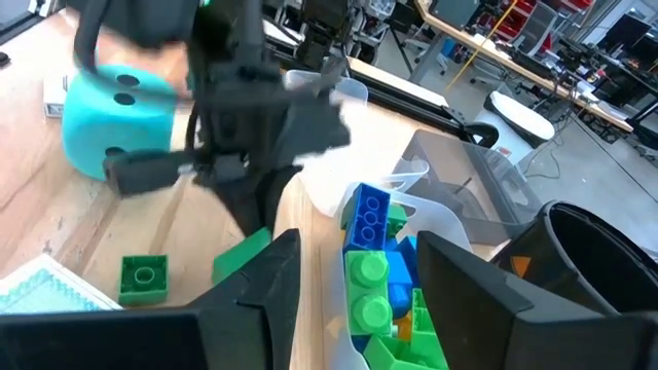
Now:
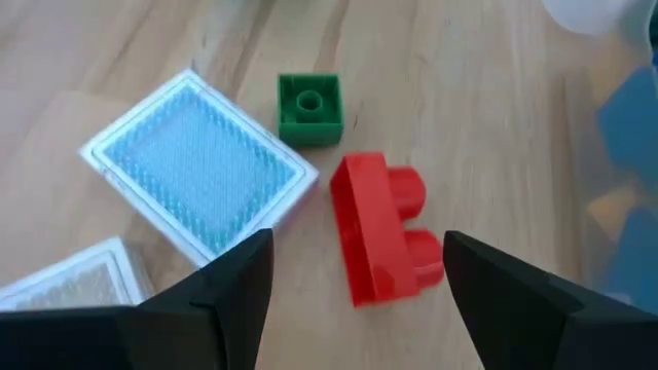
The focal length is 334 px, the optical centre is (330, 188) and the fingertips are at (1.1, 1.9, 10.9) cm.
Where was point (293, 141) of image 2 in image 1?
[128, 304]
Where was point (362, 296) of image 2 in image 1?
out of view
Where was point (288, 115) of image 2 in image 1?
[126, 287]
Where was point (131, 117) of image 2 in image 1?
out of view
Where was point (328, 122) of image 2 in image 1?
[157, 290]
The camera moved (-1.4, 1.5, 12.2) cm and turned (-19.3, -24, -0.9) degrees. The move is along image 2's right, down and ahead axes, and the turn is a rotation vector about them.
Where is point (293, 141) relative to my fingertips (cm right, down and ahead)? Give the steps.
Match in image 1: (128, 304)
Lens distortion: small
With the camera's turn undone = (128, 304) rotated by (19.3, 24, 0.9) degrees = (293, 177)
Disparity in y = 177 - 141 = 36 px
Pixels from centre = 177 - 188 = -11 px
Depth = (focal length × move down - pixels from centre × move ahead) / disparity = (334 × 1.5 - (-11) × 12.2) / 36 = (501 - (-134.2)) / 36 = 635.2 / 36 = 17.6 cm
Right of the camera = (x - centre x) × depth / focal length = (293 - 330) × 17.6 / 334 = -1.9 cm
Down from the camera = (y - centre y) × depth / focal length = (141 - 188) × 17.6 / 334 = -2.5 cm
Offset = (right, down, depth) - fingertips = (-1.9, -2.5, 17.6) - (1.1, 1.9, 10.9) = (-3.0, -4.4, 6.7) cm
Between the fingers? no
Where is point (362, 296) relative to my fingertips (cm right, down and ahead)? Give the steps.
Match in image 1: out of view, so can't triangulate
Depth ≈ 14.5 cm
Right of the camera = (x - centre x) × depth / focal length = (362 - 330) × 14.5 / 334 = 1.4 cm
Down from the camera = (y - centre y) × depth / focal length = (296 - 188) × 14.5 / 334 = 4.7 cm
Offset = (right, down, depth) - fingertips = (1.4, 4.7, 14.5) - (1.1, 1.9, 10.9) = (0.3, 2.8, 3.6) cm
Between the fingers? no
